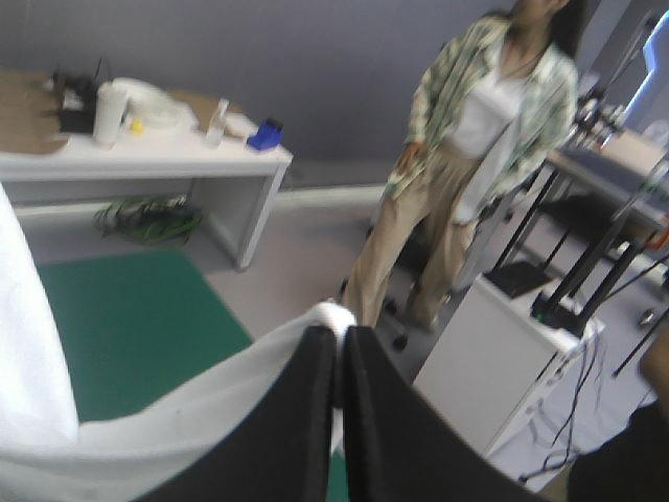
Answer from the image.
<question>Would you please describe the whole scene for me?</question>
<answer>The tilted view shows an indoor workspace with a dark gripper and white fabric in the foreground, above a green surface. A person in a plaid shirt and tan trousers stands nearby, with their face out of frame. White desks or tables holding various items stand around the room, and cables are visible too.</answer>
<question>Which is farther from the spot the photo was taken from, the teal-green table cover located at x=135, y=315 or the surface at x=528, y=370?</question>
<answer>The surface at x=528, y=370.</answer>
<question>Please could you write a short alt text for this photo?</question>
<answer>A dark gripper with white fabric over a green surface, with a person in a plaid shirt standing in the room beyond.</answer>
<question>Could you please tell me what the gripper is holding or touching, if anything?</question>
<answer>A piece of white cloth.</answer>
